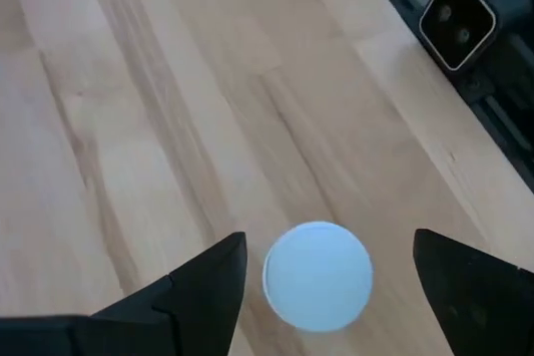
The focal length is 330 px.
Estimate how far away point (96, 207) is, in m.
0.179
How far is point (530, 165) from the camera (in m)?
0.195
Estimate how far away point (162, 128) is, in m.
0.195
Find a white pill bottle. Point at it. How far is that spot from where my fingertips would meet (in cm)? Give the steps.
Where the fingertips would meet: at (328, 241), depth ≈ 11.0 cm
White pill bottle: at (317, 276), depth ≈ 10.3 cm
Ahead = object depth − fingertip depth = 10.3 − 11.0 = -0.7 cm
Right of the fingertips ≈ -0.4 cm
Down from the fingertips ≈ 1.0 cm
Distance = √(ahead² + right² + down²) = √((-0.7)² + (-0.4)² + 1.0²) = 1.3 cm
